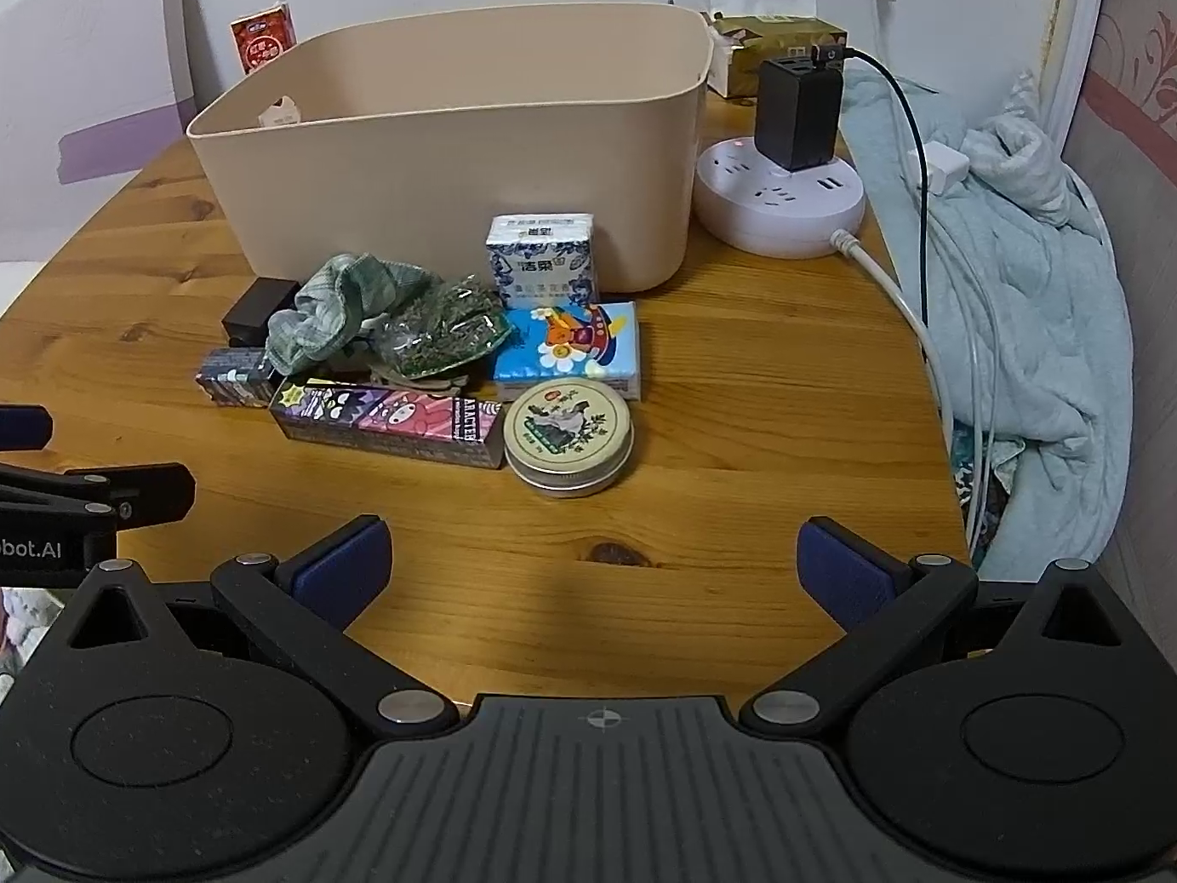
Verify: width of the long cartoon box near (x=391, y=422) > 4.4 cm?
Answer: No.
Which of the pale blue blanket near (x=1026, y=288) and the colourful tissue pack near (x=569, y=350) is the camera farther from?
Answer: The pale blue blanket.
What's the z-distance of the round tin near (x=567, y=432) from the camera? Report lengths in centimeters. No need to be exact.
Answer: 26 cm.
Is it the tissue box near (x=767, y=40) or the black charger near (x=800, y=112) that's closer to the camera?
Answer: The black charger.
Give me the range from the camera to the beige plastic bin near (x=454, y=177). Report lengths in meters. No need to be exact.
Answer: 0.29 m.
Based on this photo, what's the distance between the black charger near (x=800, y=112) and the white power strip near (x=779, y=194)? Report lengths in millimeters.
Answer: 56 mm.
